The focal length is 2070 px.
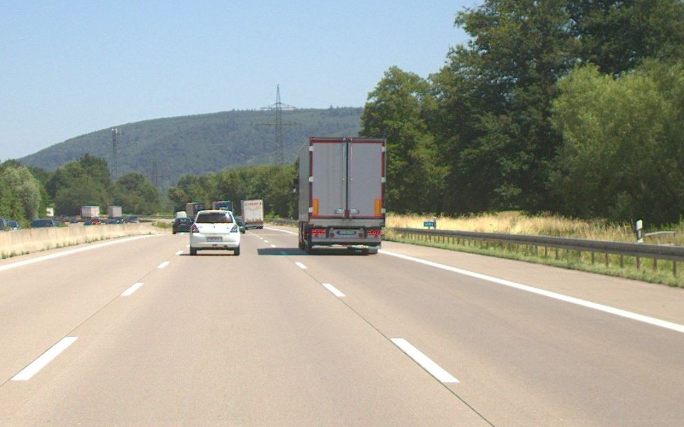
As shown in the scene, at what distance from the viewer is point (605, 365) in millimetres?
20017

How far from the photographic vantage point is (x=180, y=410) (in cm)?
1537

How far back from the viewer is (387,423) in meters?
14.5

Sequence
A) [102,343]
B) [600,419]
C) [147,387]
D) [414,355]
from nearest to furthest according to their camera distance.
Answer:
[600,419], [147,387], [414,355], [102,343]

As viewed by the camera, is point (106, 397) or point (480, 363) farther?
point (480, 363)

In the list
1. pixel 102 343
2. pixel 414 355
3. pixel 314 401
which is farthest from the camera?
pixel 102 343

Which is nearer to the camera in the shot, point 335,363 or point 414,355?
point 335,363

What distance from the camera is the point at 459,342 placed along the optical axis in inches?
914

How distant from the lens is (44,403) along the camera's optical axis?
15.7 m

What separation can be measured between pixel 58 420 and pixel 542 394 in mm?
4244

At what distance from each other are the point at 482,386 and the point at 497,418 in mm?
2623

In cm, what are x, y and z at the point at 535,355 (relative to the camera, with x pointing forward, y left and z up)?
(2105, -195, -143)

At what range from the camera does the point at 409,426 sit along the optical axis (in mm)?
14368

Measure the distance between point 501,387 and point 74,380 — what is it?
3.67 metres

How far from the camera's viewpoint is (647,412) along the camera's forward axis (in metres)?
15.6

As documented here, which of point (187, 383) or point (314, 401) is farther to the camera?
point (187, 383)

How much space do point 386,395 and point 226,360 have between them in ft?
13.1

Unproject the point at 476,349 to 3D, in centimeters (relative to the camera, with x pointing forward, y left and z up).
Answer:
(2204, -142, -143)

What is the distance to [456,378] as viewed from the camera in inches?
716

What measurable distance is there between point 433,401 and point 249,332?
9035 mm

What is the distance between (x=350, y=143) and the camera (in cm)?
6897

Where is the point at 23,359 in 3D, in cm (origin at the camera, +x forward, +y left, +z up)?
(2048, 316, -144)

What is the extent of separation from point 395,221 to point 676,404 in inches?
2087
